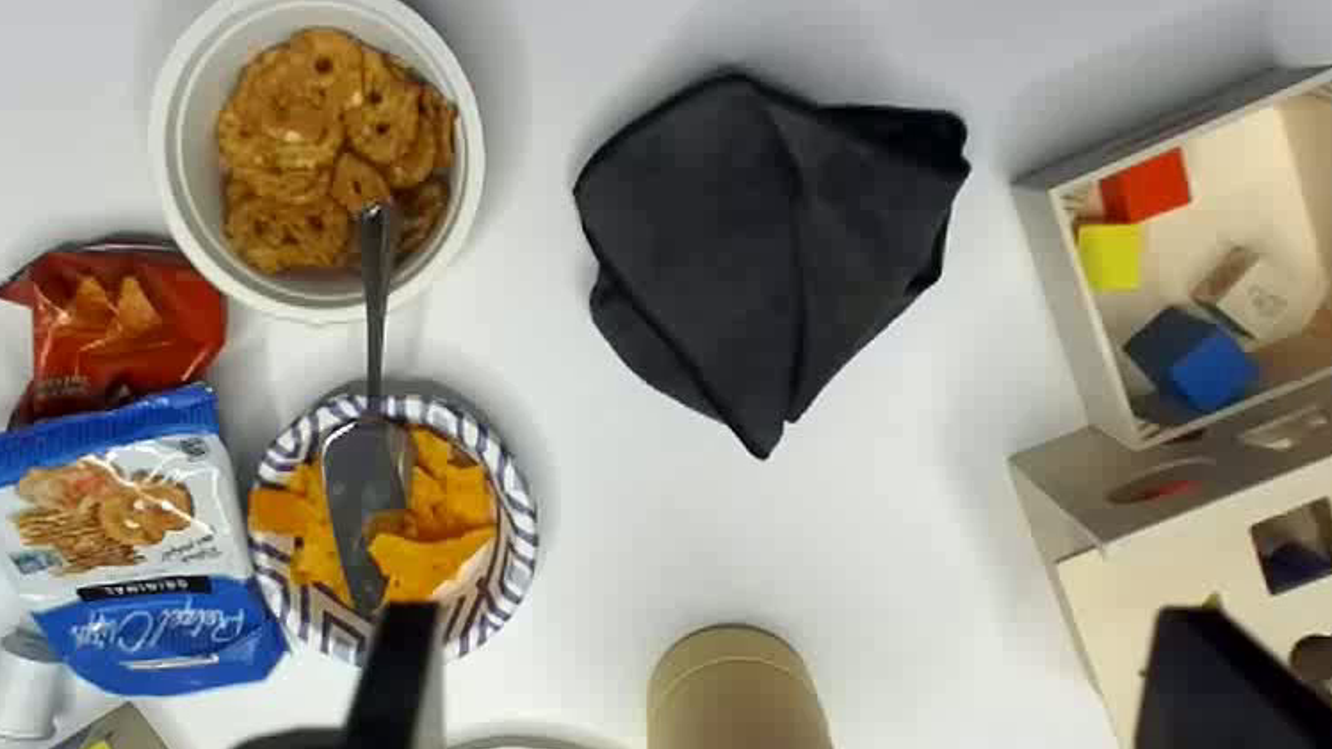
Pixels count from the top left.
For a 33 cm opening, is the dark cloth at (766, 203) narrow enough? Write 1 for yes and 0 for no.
1
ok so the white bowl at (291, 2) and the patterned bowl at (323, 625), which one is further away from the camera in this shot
the patterned bowl
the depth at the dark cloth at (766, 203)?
0.62 m
